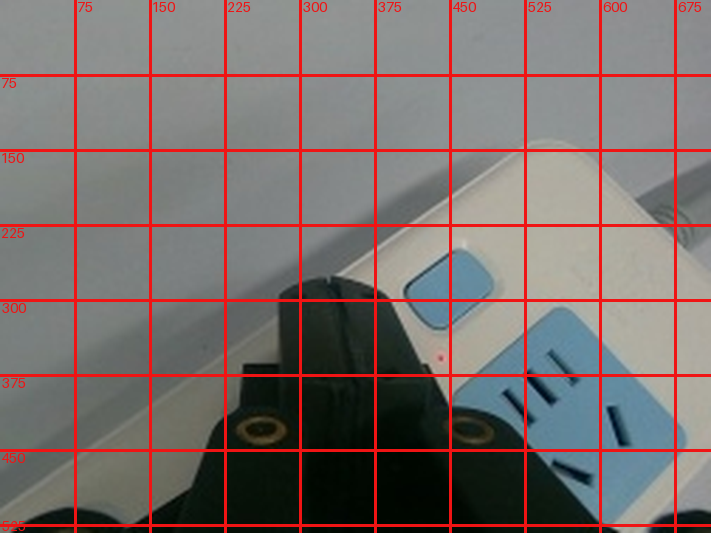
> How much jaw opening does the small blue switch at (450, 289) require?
1.1 centimetres.
